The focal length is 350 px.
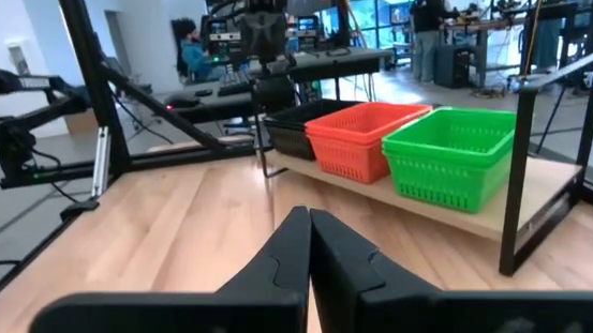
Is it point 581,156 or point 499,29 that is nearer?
point 581,156

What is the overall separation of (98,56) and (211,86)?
0.66 meters

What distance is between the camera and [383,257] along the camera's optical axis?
73mm

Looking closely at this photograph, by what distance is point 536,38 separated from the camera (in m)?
4.14

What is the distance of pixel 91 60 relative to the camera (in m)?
0.66

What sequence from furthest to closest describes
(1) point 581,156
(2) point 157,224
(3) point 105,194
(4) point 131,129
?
(4) point 131,129 → (3) point 105,194 → (2) point 157,224 → (1) point 581,156

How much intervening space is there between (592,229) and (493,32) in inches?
193.97

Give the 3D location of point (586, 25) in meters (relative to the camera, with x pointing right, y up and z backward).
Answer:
(3.176, 1.558, -3.936)

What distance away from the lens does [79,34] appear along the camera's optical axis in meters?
0.64

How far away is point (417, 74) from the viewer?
15.486 ft

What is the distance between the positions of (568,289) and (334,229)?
0.35 metres

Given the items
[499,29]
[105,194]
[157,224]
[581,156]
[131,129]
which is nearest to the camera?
[581,156]

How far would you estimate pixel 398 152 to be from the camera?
388 mm

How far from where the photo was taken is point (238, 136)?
90.0cm

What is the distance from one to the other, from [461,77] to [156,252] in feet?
16.20

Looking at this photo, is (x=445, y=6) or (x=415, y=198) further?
(x=445, y=6)

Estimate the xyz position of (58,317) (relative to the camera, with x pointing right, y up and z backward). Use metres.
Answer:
(-0.024, -0.015, -0.034)

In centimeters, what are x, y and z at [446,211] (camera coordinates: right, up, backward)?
(16.0, -4.8, -37.9)

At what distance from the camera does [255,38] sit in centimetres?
51.8

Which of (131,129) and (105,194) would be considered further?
(131,129)

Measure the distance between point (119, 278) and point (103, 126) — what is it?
426 millimetres

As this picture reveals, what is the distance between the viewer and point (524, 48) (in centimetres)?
420.2
